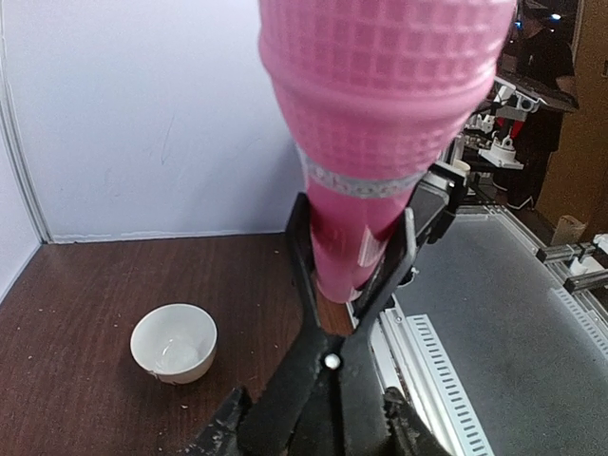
Q: Operator question: how far should I jog the arm left/right and up/down to center on the pink microphone located at x=378, y=80? [metres]
A: right: 0.009, up: 0.090
